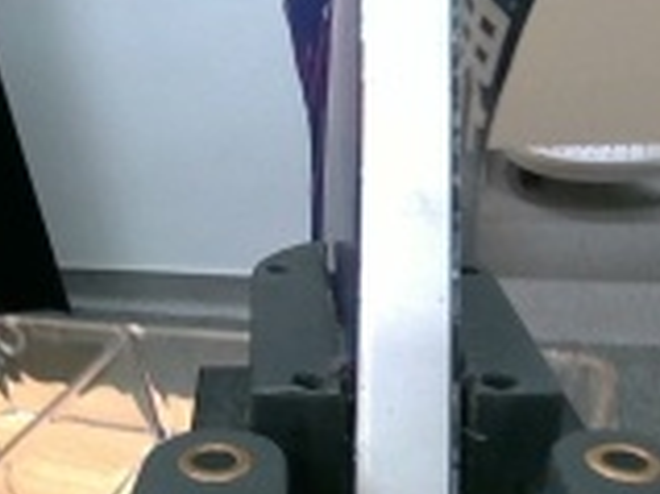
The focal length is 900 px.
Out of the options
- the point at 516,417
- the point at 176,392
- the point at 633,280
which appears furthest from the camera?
the point at 633,280

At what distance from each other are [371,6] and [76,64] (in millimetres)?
1752

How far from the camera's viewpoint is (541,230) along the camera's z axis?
1858mm

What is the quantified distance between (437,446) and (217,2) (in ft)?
5.137

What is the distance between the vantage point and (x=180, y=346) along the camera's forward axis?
30.9cm

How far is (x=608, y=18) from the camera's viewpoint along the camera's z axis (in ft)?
4.352

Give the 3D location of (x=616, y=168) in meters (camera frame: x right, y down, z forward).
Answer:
(0.585, -0.162, 1.886)

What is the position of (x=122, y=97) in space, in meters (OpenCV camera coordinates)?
(-0.402, -0.289, 1.728)

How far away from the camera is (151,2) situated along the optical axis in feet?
5.273

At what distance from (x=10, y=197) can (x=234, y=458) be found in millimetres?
1790

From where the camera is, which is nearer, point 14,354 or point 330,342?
point 330,342

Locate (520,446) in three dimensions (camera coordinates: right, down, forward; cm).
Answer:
(1.7, 1.7, 7.9)

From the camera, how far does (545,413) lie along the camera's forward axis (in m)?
0.079

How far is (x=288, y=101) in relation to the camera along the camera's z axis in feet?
5.277

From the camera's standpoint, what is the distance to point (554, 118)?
143.7 cm

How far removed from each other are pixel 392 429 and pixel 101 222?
189.6 centimetres

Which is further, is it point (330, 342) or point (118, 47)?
point (118, 47)

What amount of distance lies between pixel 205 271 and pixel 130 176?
0.250m

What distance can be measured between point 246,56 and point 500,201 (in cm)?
70.1

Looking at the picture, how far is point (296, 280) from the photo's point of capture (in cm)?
10.6

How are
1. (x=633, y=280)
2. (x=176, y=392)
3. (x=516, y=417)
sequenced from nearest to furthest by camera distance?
(x=516, y=417), (x=176, y=392), (x=633, y=280)

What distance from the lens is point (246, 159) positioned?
67.06 inches
